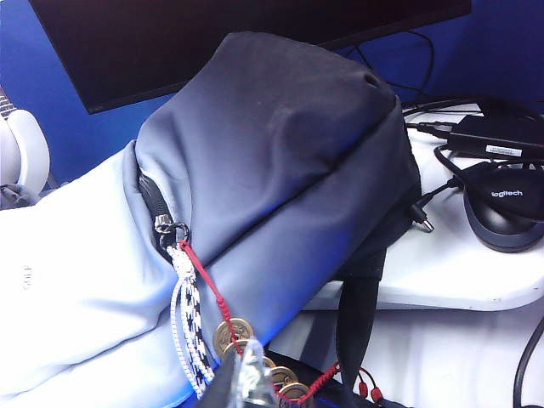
Pixel (32, 73) is at a depth of 847 millimetres.
The Euclidean distance from pixel (478, 274) to pixel (270, 345) measures 176 millimetres.
Pixel (472, 97) and pixel (66, 358) differ in depth, and the closer of them is pixel (66, 358).
